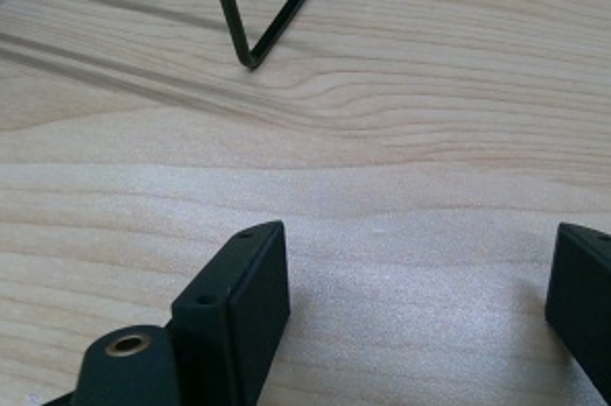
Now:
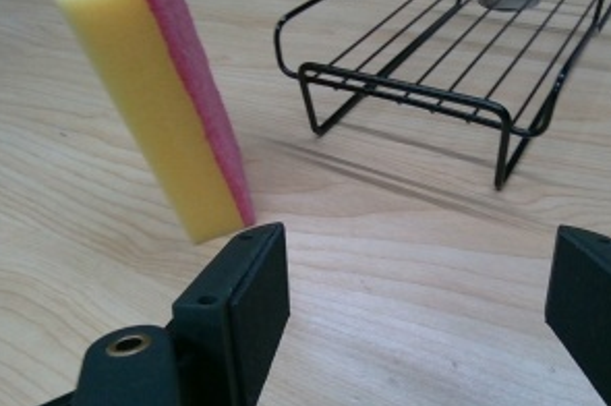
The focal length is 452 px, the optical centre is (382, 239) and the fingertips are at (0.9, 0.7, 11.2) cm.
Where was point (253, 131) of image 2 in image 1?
out of view
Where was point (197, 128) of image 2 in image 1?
out of view
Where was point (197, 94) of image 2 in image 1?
out of view
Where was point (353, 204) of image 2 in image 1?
[25, 108]
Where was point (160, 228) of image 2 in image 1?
out of view
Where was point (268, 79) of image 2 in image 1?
out of view
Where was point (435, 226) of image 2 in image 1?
[150, 134]
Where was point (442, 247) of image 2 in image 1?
[154, 165]
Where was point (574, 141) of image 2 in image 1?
out of view
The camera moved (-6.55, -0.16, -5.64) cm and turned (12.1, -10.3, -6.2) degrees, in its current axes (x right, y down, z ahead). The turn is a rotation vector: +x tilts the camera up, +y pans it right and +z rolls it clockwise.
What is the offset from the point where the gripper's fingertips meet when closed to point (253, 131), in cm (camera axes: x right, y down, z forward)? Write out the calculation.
In image 1: out of view, so can't triangulate
Estimated depth ≈ 26.6 cm
Right of the camera = (x - centre x) · depth / focal length = (253 - 382) · 26.6 / 452 = -7.6 cm
Down from the camera = (y - centre y) · depth / focal length = (131 - 239) · 26.6 / 452 = -6.4 cm
Offset = (right, down, depth) - fingertips = (-7.6, -6.4, 26.6) - (0.9, 0.7, 11.2) = (-8.5, -7.1, 15.4) cm
Would closing now pinch that exact spot? no
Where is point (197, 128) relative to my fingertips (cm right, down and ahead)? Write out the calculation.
In image 1: out of view, so can't triangulate
Estimated depth ≈ 16.9 cm
Right of the camera = (x - centre x) · depth / focal length = (197 - 382) · 16.9 / 452 = -6.9 cm
Down from the camera = (y - centre y) · depth / focal length = (128 - 239) · 16.9 / 452 = -4.2 cm
Offset = (right, down, depth) - fingertips = (-6.9, -4.2, 16.9) - (0.9, 0.7, 11.2) = (-7.8, -4.9, 5.7) cm
Would closing now pinch that exact spot? no
